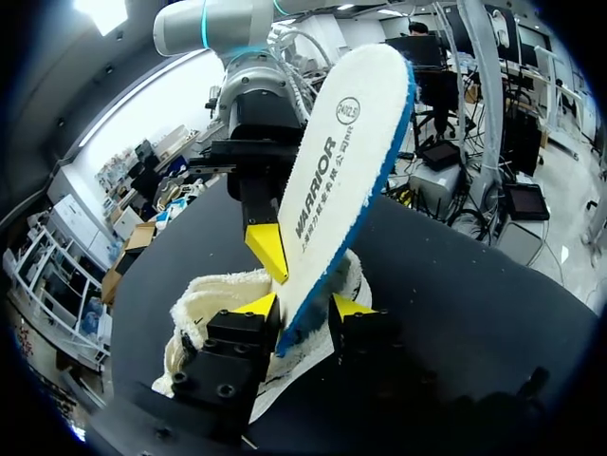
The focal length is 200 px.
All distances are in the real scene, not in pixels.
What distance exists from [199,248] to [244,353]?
0.333 metres

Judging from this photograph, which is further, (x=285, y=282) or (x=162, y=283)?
(x=162, y=283)

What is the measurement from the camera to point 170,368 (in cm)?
9.8

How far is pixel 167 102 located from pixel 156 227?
12.198ft

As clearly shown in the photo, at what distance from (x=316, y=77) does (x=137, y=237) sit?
2.400 metres

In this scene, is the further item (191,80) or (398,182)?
(191,80)

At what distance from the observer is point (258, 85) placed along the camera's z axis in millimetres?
180

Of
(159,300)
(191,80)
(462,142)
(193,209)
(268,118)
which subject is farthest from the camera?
(191,80)

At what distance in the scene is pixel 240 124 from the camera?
14.2cm

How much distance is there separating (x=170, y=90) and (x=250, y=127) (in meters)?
4.861

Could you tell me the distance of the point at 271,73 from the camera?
180 millimetres

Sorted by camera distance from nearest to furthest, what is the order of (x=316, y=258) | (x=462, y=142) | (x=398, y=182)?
(x=316, y=258) < (x=462, y=142) < (x=398, y=182)

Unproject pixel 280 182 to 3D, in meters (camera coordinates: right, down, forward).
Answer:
(-0.021, -0.032, 0.160)

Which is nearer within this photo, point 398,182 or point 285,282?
point 285,282

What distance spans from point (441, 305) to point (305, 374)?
0.450ft

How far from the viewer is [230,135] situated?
14.9 cm

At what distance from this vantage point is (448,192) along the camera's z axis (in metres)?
0.767

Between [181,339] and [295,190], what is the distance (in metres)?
0.135

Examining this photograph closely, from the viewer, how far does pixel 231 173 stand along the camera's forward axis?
17.0cm

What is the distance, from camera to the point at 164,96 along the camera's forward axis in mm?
2870

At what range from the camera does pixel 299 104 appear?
0.223 m

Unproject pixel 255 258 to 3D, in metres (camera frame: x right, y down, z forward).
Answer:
(-0.069, 0.050, 0.269)

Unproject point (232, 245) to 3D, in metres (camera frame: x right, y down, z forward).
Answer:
(-0.118, 0.037, 0.310)
